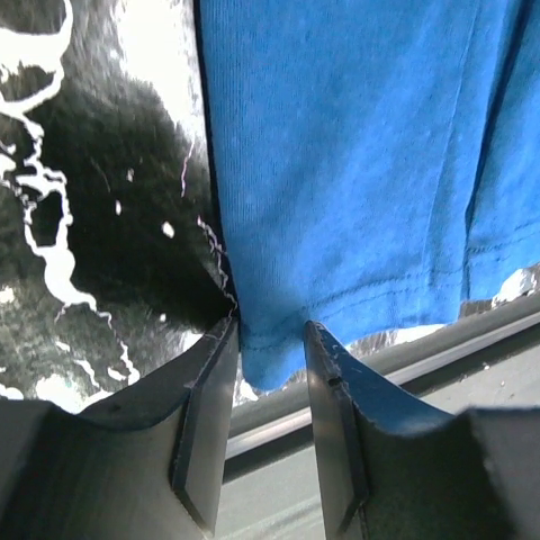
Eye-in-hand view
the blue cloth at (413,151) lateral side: Right
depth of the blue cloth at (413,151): 0.141 m
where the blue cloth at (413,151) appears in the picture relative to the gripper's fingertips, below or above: Above
